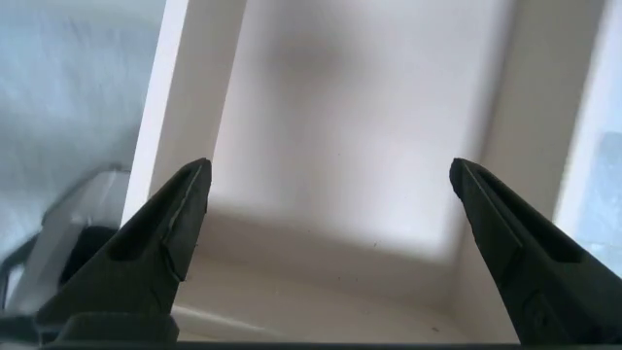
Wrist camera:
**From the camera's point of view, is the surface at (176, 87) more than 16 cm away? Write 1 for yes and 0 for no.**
1

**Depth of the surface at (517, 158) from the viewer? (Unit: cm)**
Roughly 29.0 cm.

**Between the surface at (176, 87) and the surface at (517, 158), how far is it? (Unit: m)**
Best guess: 0.317 m.

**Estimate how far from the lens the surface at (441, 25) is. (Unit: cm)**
36.2 cm from the camera.

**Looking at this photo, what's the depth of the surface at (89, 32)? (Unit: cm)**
Depth: 76.3 cm.

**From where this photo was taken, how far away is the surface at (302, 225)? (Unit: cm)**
The depth is 39.6 cm.

